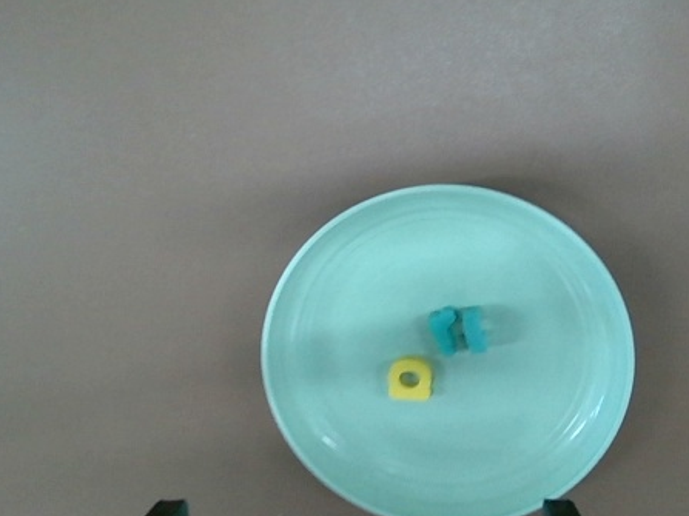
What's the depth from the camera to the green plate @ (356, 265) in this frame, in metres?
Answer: I'd say 0.327 m.
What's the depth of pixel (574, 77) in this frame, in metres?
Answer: I'd say 0.292 m.
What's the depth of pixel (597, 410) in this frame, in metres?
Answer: I'd say 0.310 m.
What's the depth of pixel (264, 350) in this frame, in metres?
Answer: I'd say 0.326 m.
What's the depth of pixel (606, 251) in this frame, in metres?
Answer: I'd say 0.308 m.
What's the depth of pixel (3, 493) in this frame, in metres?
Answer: I'd say 0.420 m.
